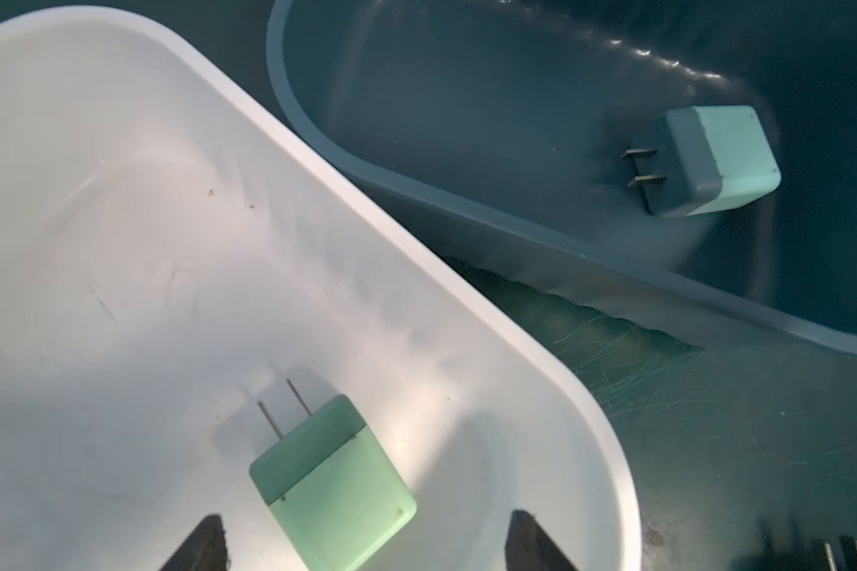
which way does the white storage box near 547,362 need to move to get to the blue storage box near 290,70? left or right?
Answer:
Left.
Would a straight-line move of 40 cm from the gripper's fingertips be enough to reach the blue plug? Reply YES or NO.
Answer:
YES.
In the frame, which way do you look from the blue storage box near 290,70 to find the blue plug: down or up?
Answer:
Down.
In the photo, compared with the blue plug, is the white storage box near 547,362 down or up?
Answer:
Down.
